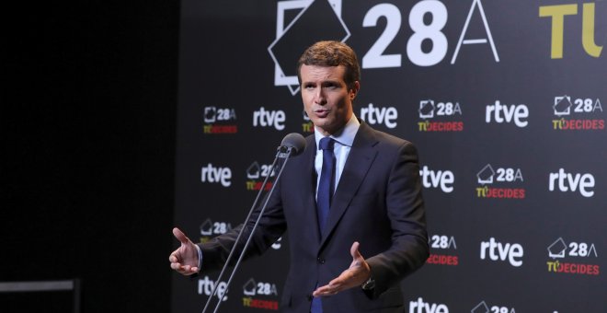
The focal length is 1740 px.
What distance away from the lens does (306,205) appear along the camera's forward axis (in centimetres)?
586

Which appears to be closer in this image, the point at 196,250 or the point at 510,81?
the point at 196,250

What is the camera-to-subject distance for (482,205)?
954 centimetres

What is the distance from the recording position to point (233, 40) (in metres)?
11.6

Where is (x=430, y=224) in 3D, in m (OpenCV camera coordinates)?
(0.72, 0.38, 9.90)

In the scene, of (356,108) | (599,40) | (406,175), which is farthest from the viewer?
(356,108)

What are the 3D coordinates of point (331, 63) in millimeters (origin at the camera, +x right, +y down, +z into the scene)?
(94, -312, 5820)

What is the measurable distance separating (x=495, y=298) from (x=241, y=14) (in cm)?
309

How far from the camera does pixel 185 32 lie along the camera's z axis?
11961 mm

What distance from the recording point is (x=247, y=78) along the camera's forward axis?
11.4m

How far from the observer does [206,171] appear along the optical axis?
11.7 m

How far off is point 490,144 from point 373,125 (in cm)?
105

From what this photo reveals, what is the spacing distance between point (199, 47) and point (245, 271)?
1599mm

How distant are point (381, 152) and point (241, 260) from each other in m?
1.03

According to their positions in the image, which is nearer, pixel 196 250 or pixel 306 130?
pixel 196 250

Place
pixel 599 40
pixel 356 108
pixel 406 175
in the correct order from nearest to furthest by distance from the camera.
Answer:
pixel 406 175 < pixel 599 40 < pixel 356 108

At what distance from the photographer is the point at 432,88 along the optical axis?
991cm

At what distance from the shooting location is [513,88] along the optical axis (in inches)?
369

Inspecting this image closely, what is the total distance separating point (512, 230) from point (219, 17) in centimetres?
324

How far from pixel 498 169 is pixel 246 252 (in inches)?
148

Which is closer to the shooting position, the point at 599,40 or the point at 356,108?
the point at 599,40

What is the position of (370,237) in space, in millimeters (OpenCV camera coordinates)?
(218, 266, 5695)

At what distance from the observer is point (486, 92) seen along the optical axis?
9570 millimetres
